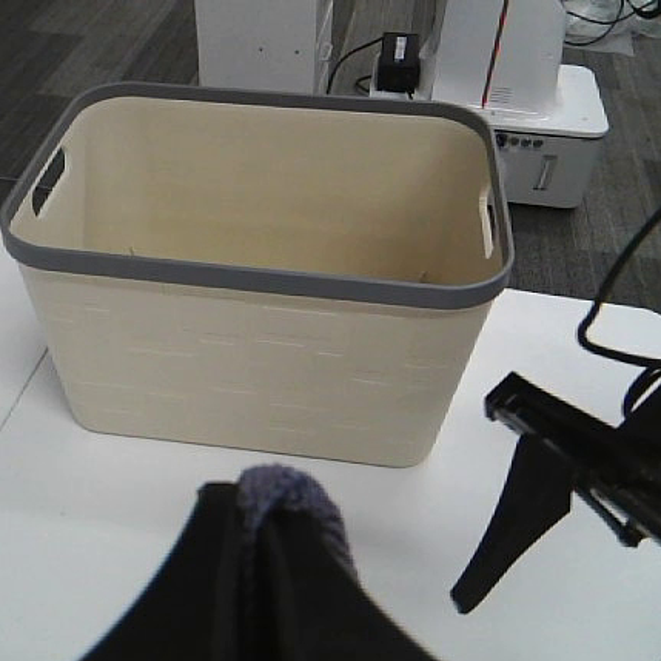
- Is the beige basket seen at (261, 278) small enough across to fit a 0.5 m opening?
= yes
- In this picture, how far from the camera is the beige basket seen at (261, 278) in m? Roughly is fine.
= 0.50
